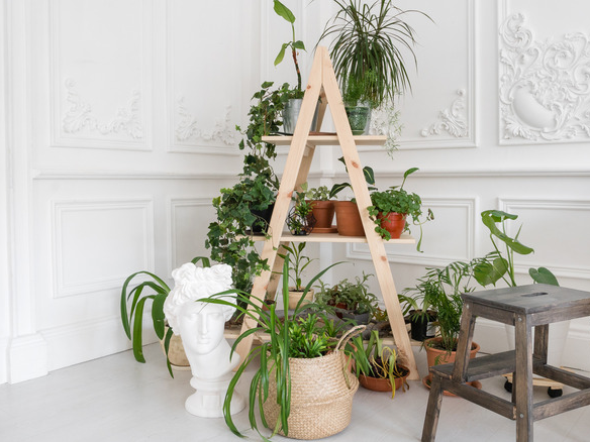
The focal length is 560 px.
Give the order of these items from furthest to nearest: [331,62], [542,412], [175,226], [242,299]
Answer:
[175,226]
[331,62]
[242,299]
[542,412]

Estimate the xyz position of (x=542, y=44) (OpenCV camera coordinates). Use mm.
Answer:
(1184, -847, 2737)

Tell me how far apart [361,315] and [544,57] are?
59.8 inches

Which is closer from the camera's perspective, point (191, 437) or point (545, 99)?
point (191, 437)

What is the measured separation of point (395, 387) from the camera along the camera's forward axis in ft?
7.94

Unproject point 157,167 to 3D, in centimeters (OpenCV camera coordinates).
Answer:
(-78, -30, 311)

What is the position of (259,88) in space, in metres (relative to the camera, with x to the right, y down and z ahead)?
(-0.23, -0.86, 3.63)

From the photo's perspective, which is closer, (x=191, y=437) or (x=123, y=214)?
(x=191, y=437)

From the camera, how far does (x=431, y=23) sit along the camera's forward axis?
3.07m

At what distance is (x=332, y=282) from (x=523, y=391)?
1.86m

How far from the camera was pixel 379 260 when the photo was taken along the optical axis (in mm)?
2437

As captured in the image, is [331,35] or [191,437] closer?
[191,437]

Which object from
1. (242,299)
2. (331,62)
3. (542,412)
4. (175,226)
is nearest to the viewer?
(542,412)

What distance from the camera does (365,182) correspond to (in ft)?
7.99

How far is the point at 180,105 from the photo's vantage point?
3.23 meters

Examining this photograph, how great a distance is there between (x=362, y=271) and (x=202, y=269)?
1.40 meters

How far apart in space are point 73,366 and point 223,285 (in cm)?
112

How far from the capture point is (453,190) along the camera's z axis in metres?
3.03

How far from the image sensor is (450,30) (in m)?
3.01

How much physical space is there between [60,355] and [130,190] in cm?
92

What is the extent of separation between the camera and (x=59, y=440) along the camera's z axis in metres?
1.94

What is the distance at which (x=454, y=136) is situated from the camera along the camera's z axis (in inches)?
118

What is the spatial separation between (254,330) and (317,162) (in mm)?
1549
